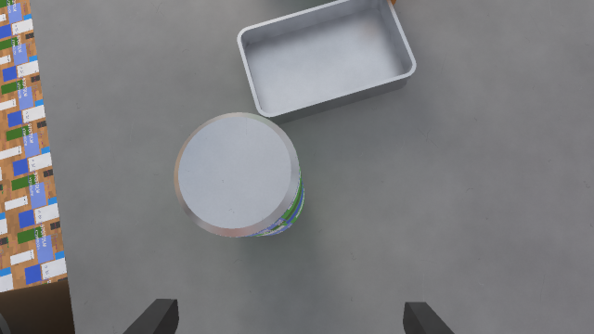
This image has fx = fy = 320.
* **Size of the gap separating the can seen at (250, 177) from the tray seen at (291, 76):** 32 mm
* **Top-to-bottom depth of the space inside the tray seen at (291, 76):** 20 mm
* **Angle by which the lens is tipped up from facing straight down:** 12°
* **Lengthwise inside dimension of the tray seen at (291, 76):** 136 mm
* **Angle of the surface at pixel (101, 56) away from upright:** 90°
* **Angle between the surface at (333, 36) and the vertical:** 90°
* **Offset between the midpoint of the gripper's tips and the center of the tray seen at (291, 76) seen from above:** 180 mm
